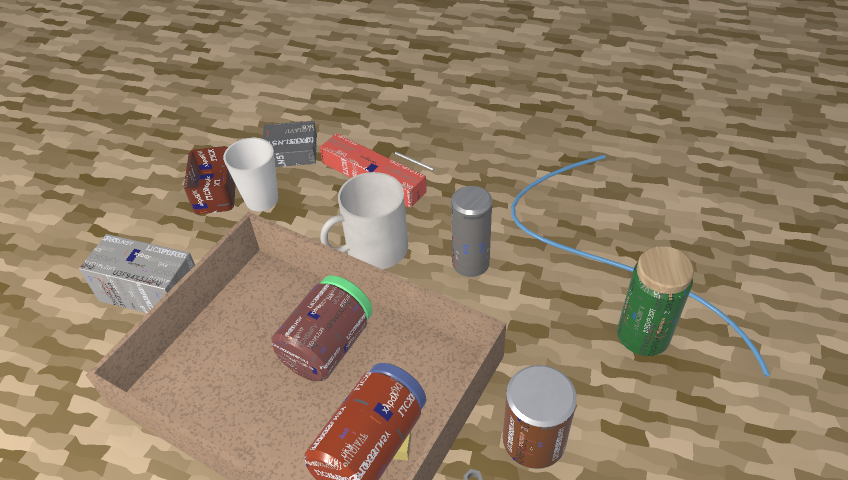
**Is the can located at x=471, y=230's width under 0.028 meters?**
nope

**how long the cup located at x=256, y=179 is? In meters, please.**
0.108 meters

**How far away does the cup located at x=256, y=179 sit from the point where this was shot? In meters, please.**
1.056 meters

